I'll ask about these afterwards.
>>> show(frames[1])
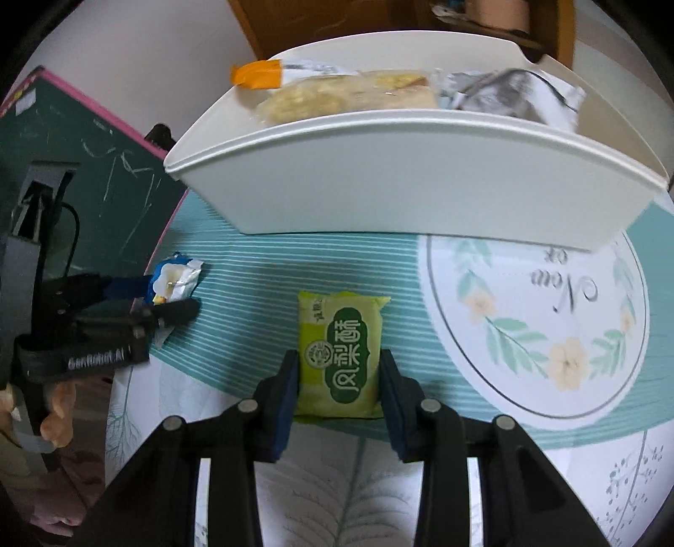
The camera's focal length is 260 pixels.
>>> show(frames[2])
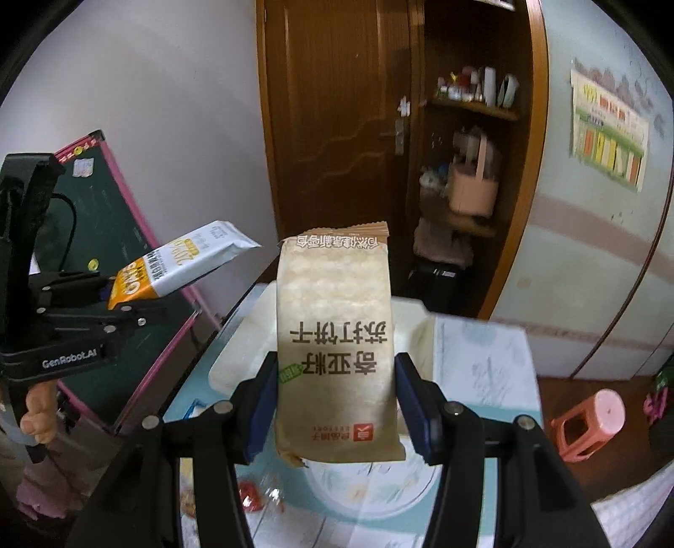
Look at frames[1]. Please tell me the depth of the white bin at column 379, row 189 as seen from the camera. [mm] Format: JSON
{"estimate_mm": 121}
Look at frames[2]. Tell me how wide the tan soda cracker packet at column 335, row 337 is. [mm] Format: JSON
{"estimate_mm": 53}
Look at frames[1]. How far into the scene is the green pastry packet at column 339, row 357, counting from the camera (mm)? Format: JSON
{"estimate_mm": 109}
